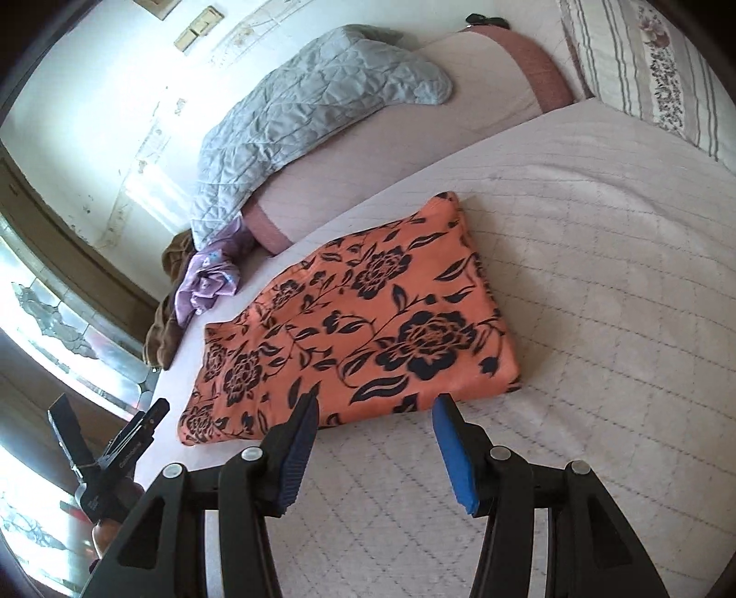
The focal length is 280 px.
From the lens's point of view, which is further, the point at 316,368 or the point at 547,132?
the point at 547,132

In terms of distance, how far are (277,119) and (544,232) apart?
0.471m

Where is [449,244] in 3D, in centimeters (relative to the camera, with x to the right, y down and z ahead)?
(7.0, -7.4, 25.0)

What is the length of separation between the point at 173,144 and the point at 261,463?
1070 millimetres

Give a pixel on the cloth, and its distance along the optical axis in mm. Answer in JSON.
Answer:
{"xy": [354, 317], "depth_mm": 274}

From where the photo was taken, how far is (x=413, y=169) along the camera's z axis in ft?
1.576

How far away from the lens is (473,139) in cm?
42.3

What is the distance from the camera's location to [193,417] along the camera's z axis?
339mm

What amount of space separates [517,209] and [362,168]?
1.108ft

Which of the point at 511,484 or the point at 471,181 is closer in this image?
the point at 511,484

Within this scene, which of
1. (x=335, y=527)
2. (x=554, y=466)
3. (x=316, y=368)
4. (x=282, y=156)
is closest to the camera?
(x=554, y=466)

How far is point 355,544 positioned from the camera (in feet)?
0.541

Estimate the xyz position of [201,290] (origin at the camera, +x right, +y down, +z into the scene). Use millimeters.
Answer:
(-422, -84, 601)

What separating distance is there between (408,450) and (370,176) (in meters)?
0.487

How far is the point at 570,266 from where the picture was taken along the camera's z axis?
0.624ft

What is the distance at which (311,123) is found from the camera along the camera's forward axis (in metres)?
0.393

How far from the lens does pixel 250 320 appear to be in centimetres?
45.0

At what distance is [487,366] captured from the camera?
0.547 feet
